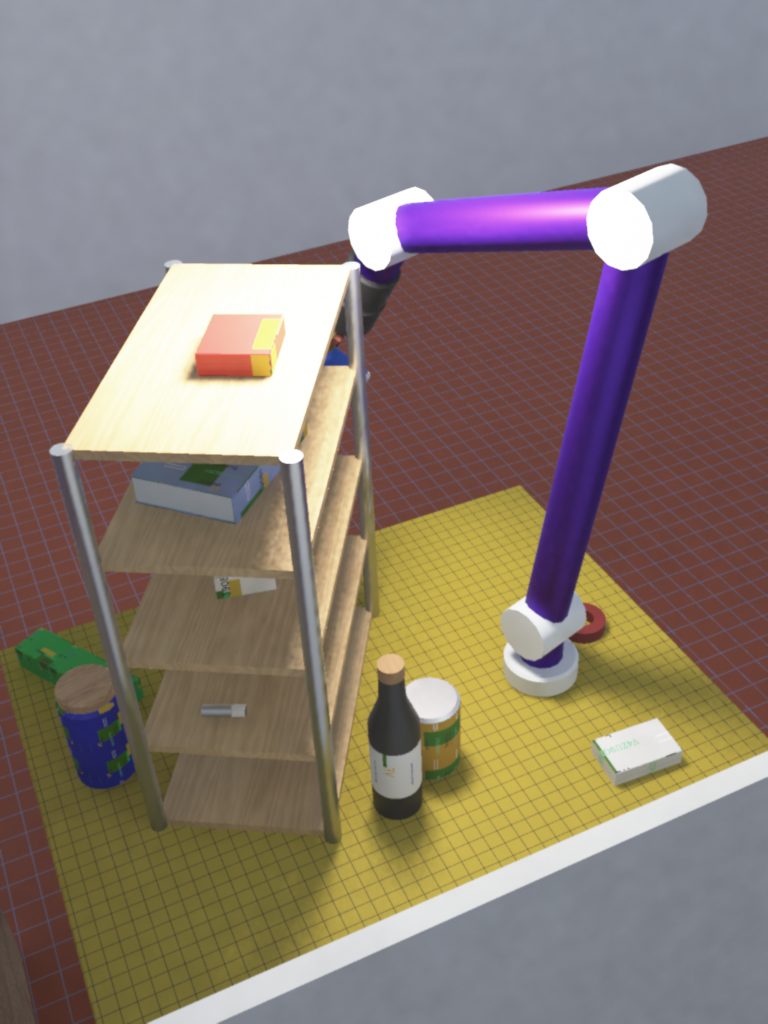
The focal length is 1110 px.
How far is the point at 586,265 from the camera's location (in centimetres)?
406.8

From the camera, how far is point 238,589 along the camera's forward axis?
1.230m

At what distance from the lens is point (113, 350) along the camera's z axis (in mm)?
3703

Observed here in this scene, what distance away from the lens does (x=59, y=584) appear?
9.054 ft

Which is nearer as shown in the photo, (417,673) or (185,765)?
(185,765)

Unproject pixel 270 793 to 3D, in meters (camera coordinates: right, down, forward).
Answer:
(-0.137, 0.341, 1.348)

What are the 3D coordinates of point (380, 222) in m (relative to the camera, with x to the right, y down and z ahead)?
(-0.004, -0.333, 1.281)

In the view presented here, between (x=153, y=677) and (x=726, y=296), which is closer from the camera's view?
(x=153, y=677)

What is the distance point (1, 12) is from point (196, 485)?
2.866m

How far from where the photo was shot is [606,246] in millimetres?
1041

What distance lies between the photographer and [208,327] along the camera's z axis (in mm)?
1124

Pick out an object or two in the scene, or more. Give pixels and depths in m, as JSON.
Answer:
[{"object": "battery", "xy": [224, 710], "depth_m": 1.263}, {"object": "jar", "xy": [93, 726], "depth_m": 1.304}]

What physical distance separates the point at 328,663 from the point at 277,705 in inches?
3.39

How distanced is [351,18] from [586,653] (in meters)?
3.052

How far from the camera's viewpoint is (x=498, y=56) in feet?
13.827

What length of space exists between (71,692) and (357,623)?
433 mm

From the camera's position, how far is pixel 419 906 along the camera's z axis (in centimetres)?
78.5

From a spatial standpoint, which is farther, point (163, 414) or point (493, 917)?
point (163, 414)
